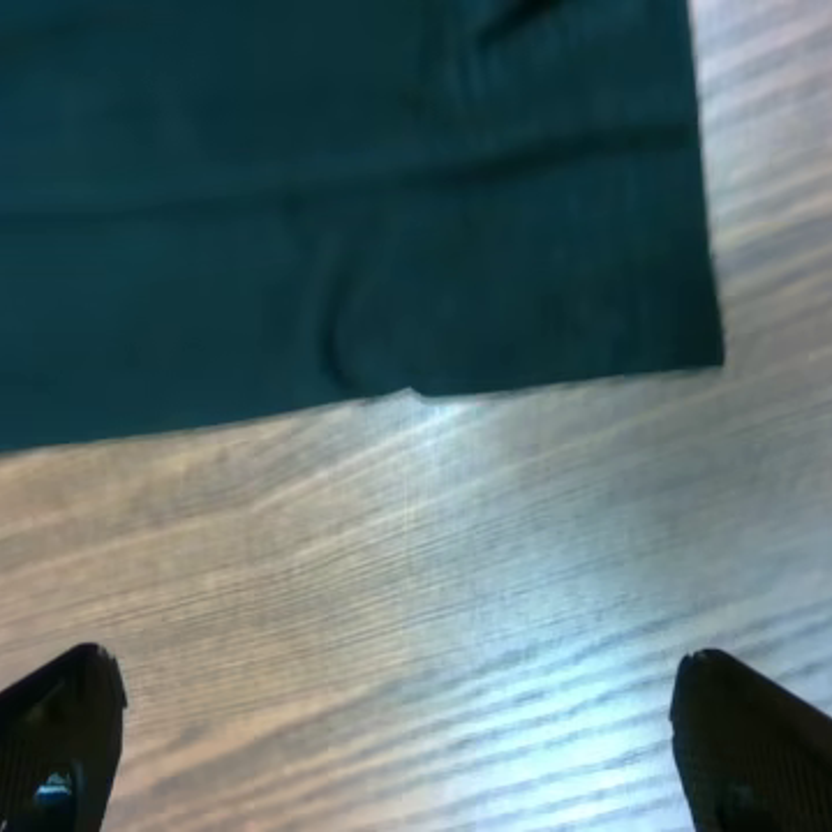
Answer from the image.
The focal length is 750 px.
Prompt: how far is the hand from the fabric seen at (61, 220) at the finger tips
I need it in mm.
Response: 209

